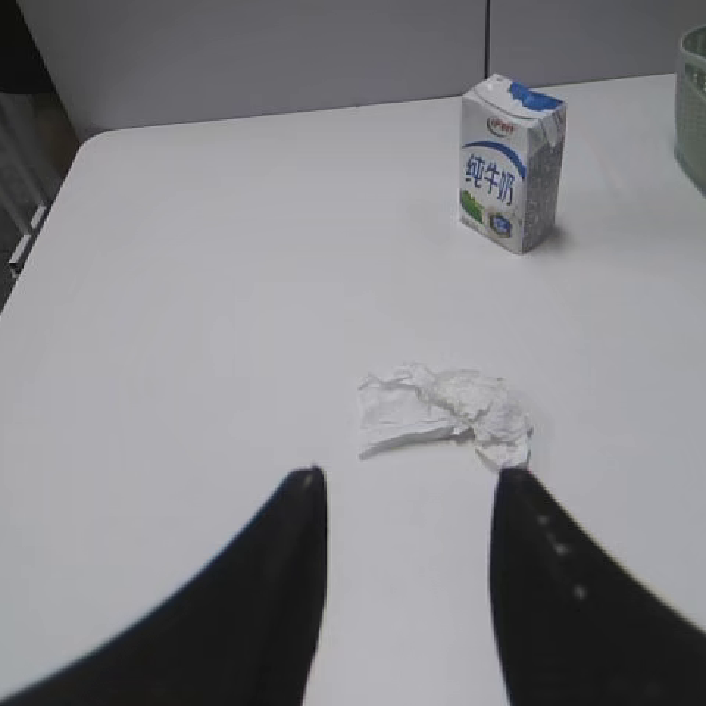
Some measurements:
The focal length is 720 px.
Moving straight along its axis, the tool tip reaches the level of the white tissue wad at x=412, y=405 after 29 centimetres.
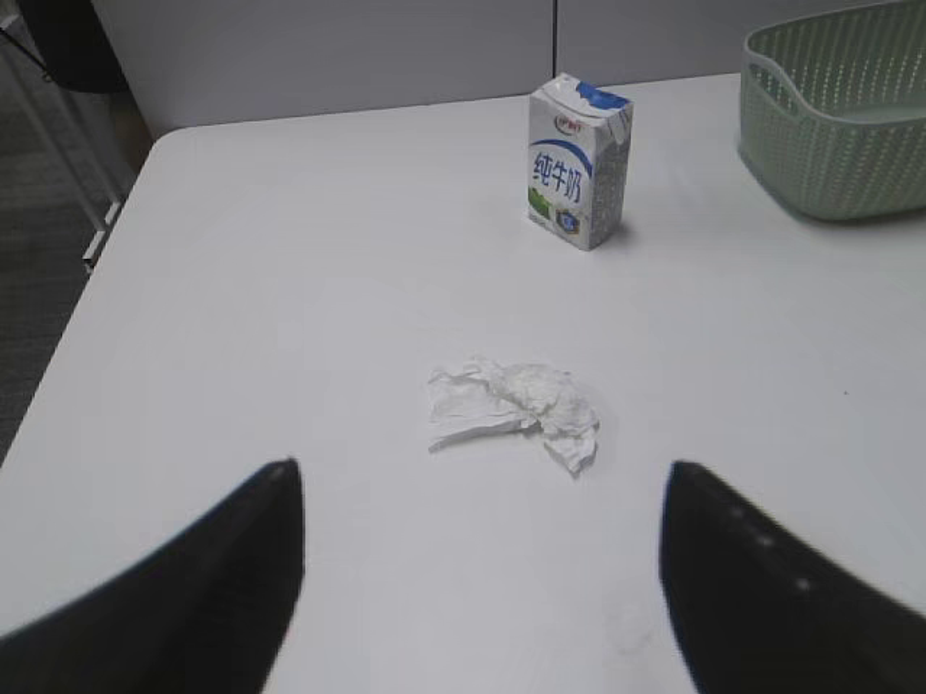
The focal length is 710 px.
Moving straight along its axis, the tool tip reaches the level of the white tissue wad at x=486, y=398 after 29 centimetres.
